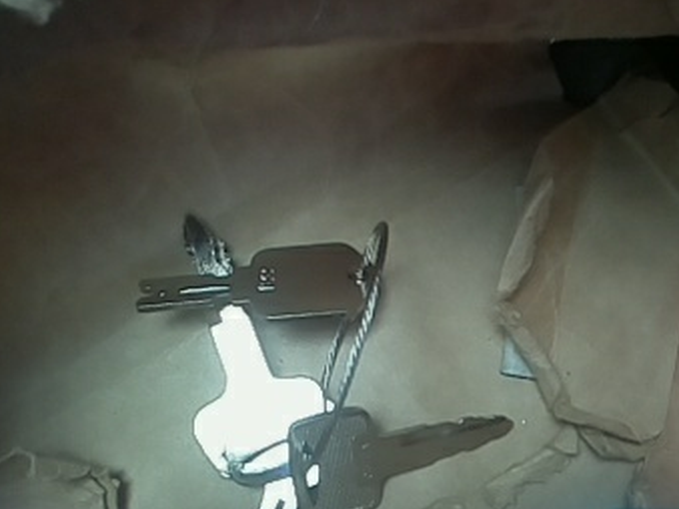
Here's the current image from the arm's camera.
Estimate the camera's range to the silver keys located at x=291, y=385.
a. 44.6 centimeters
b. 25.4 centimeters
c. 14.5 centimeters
c
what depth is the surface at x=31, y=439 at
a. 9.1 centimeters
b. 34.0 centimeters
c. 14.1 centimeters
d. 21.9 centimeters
c
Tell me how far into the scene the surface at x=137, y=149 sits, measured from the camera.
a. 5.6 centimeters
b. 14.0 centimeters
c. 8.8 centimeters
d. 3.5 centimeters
b
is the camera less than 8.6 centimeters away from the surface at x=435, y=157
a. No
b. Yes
a
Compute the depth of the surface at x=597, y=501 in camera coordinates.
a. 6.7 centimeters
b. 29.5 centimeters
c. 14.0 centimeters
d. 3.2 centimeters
c
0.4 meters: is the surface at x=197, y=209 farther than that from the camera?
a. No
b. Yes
a
